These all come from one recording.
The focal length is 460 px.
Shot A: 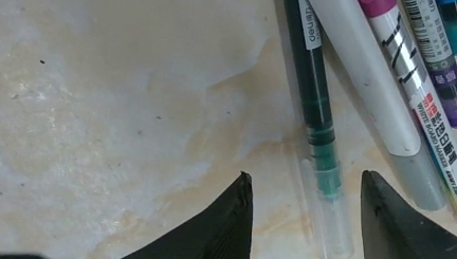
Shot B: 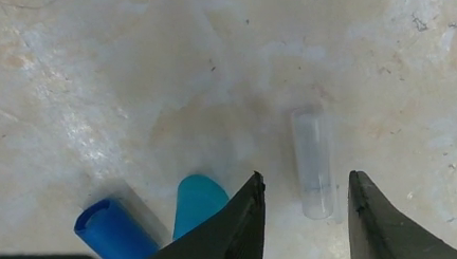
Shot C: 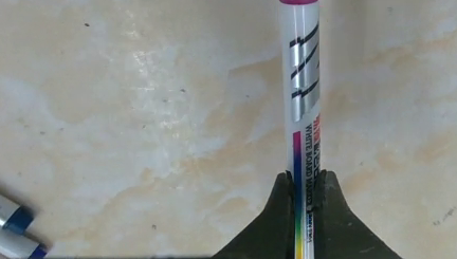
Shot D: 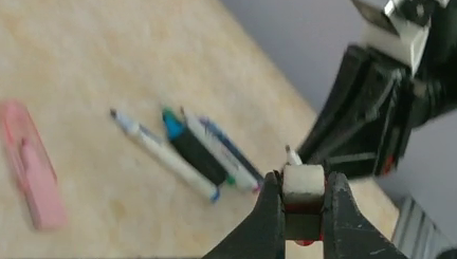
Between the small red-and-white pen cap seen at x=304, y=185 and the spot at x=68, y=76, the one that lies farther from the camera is the spot at x=68, y=76.
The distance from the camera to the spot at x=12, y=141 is 408 millimeters.
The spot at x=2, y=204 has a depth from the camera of 372 millimeters.
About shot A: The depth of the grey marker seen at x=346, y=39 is 136 millimeters.
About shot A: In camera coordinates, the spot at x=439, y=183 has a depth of 161 millimeters.
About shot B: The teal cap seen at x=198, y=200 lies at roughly 156 millimeters from the camera.
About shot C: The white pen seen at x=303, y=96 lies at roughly 119 millimeters from the camera.
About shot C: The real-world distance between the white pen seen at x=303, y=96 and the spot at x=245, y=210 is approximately 82 millimeters.
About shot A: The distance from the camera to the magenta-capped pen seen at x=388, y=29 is 139 millimeters.
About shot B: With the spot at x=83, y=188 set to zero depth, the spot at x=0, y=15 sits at -24 millimeters.
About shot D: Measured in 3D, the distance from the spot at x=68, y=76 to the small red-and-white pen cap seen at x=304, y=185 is 408 millimeters.
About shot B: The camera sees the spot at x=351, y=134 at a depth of 158 millimeters.
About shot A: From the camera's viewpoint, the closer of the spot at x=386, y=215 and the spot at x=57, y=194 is the spot at x=386, y=215.
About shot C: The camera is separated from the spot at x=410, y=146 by 162 millimeters.
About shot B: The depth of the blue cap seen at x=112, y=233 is 158 millimeters.
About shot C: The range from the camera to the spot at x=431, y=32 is 142 millimeters.
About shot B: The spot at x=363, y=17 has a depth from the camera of 141 millimeters.
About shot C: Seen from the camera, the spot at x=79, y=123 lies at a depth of 184 millimeters.
